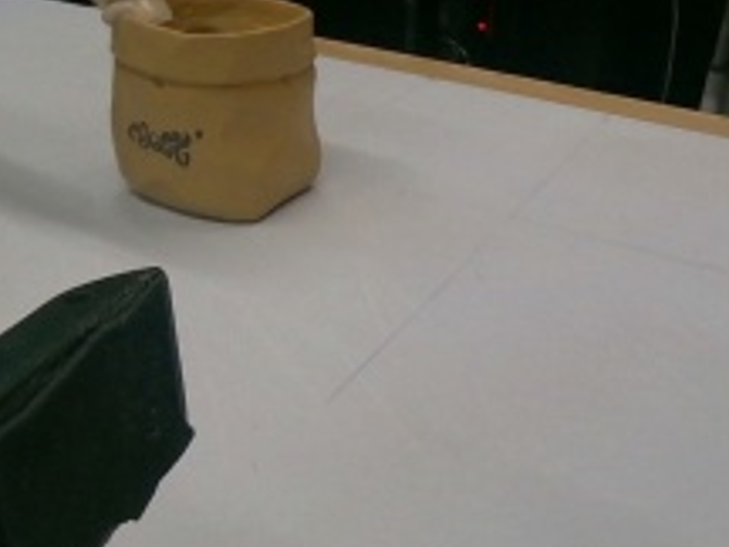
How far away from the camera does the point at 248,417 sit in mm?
213

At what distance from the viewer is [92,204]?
32.8 cm

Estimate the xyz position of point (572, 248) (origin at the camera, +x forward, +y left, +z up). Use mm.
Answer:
(287, -84, 10)

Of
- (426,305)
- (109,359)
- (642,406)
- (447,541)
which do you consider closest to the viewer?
(109,359)

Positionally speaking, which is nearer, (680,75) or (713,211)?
(713,211)

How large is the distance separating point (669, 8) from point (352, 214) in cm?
150.9

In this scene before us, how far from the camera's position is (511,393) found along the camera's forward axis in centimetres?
21.6

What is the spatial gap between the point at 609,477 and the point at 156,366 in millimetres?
139

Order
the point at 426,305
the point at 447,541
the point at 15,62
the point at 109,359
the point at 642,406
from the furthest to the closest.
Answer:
1. the point at 15,62
2. the point at 426,305
3. the point at 642,406
4. the point at 447,541
5. the point at 109,359

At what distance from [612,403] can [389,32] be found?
1616 mm

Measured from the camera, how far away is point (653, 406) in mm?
207

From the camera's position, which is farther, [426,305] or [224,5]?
[224,5]

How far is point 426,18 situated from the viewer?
1.933 metres

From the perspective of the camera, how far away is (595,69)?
1.614 m

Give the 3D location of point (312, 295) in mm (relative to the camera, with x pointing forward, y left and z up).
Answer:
(265, 17, -8)

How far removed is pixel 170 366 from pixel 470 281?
19.0 centimetres

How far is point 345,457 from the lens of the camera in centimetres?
19.7

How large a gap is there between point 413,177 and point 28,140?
0.191 meters

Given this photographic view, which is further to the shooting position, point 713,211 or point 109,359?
point 713,211

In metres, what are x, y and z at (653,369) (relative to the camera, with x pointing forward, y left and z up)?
(0.221, -0.091, -0.031)

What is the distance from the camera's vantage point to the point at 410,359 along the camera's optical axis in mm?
232

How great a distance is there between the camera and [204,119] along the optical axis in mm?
287
